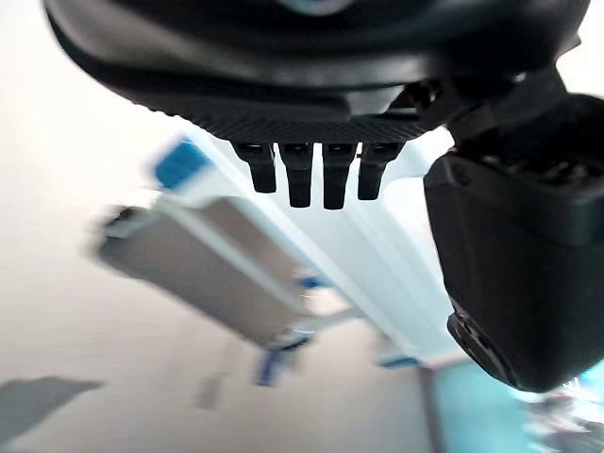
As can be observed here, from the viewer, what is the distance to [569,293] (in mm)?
73

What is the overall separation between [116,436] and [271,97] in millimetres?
650

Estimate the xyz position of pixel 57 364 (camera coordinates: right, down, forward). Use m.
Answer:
(-0.423, 0.211, 0.466)

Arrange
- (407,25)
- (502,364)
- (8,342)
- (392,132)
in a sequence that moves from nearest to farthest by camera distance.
(407,25) < (392,132) < (502,364) < (8,342)

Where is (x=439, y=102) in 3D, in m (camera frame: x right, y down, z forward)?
(0.027, -0.029, 0.062)

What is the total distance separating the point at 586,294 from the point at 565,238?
27 mm

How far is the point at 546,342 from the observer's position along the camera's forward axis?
0.084m

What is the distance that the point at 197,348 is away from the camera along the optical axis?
64.3 cm

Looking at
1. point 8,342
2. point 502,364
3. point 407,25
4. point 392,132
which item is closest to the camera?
point 407,25

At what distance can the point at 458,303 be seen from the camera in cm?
10.1

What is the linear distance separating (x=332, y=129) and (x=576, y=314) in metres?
0.081

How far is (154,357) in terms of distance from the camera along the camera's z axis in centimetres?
57.5

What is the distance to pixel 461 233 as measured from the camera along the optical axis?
8.0 cm

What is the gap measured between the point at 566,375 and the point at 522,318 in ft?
0.093

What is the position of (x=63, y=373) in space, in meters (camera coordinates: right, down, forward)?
(-0.413, 0.225, 0.467)

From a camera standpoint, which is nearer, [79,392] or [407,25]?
[407,25]

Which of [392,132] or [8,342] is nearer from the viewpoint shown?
[392,132]

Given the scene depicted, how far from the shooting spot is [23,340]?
0.447 m

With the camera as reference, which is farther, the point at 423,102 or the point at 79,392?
the point at 79,392

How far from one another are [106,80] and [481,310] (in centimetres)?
11.8

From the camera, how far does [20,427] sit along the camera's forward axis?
0.402 m

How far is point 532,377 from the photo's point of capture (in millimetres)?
96

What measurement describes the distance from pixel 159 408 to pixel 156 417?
0.015m
